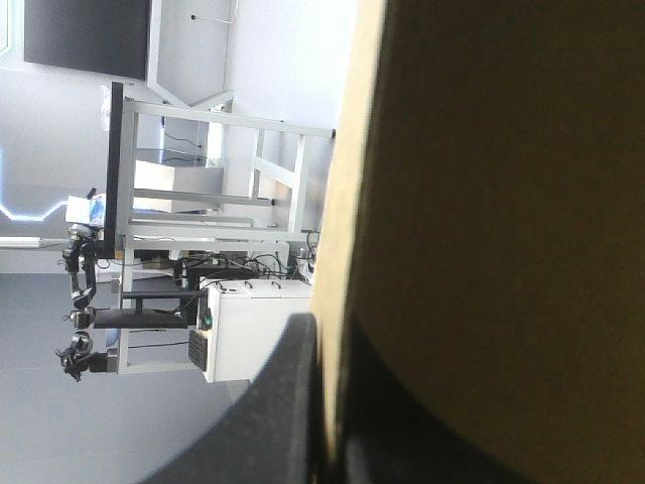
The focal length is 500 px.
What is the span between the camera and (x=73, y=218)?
263.9 centimetres

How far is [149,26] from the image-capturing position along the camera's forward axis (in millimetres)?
4910

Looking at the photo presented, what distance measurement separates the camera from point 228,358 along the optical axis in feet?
8.411

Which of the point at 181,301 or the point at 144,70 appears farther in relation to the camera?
the point at 144,70

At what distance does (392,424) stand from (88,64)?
213.97 inches

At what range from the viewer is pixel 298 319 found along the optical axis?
11.2 centimetres

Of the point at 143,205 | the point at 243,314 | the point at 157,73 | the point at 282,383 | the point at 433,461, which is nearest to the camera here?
the point at 433,461

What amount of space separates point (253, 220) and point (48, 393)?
183.1 cm

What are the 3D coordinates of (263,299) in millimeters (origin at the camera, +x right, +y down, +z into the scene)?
(-286, 434, 2608)

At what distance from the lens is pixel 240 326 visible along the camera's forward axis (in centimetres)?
257.4

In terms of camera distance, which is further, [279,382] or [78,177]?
[78,177]

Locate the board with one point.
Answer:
[504,202]

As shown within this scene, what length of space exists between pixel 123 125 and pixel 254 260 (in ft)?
4.223

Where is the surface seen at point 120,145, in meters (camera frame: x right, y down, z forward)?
(-0.947, -0.343, 2.402)

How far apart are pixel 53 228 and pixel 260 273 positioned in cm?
262.7

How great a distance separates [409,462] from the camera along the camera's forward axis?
2.43 inches

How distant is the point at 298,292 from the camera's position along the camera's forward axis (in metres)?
2.757

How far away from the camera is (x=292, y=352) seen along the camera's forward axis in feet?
0.312
